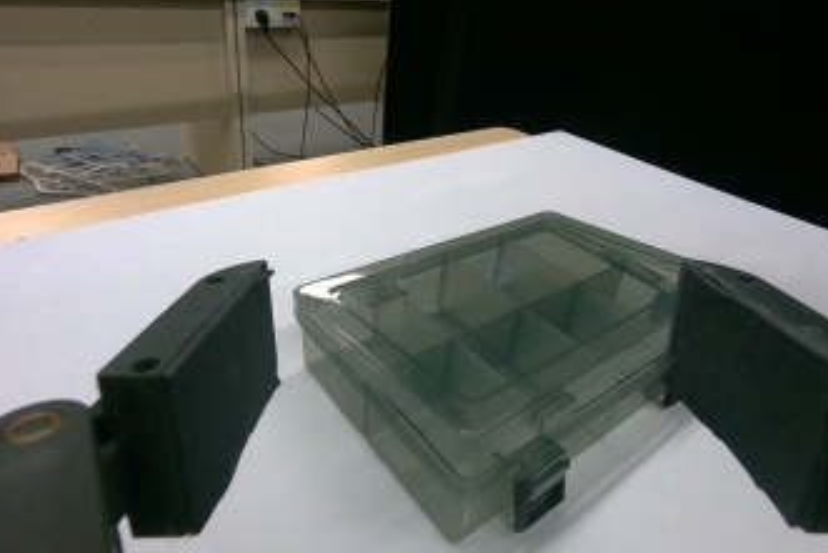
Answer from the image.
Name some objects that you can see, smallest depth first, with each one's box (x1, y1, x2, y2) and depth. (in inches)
- clear plastic compartment box: [295, 213, 680, 540]; 9.6 in
- white power outlet: [245, 0, 300, 30]; 65.4 in
- white cable bundle: [20, 145, 175, 195]; 79.4 in

